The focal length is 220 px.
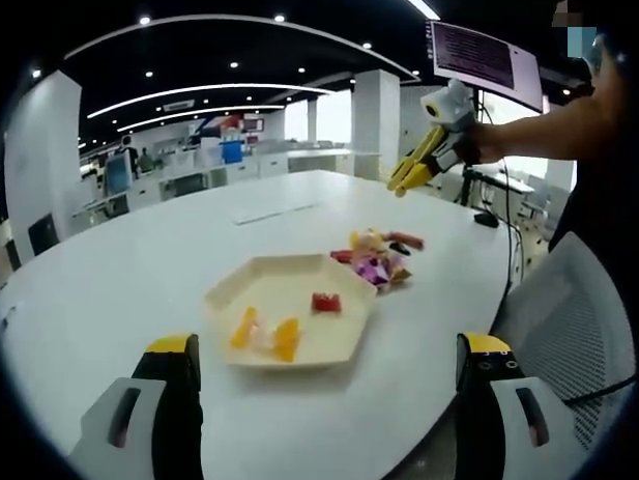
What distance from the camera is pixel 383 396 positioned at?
0.535ft

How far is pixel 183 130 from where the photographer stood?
18.001 feet

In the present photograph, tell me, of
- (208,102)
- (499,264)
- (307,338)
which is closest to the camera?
(307,338)

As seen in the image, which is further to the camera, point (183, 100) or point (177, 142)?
point (177, 142)

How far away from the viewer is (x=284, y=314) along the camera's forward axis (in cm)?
26.6

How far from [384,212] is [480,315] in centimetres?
44.5

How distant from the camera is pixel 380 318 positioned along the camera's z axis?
0.262m

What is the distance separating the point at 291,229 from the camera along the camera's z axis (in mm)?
524

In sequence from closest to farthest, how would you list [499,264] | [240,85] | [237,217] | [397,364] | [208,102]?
[397,364] < [499,264] < [237,217] < [240,85] < [208,102]

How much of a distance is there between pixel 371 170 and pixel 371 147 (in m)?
0.494

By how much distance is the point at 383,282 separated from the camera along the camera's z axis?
31.4 cm

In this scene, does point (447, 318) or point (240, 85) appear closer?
point (447, 318)

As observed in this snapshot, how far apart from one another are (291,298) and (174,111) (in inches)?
296.80

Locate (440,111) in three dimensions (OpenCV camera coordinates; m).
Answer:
(0.182, -0.196, 0.252)

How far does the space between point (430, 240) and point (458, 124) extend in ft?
0.931

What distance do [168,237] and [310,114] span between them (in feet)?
20.846

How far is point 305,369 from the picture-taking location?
197 mm

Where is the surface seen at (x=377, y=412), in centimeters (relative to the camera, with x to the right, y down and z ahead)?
(5.2, 15.7, 14.9)

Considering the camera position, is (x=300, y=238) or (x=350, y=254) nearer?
(x=350, y=254)

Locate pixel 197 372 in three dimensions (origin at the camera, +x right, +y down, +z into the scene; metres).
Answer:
(-0.059, 0.063, 0.078)

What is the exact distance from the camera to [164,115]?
466.5 centimetres

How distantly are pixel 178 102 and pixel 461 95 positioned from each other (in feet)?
22.594

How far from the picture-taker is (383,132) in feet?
12.917
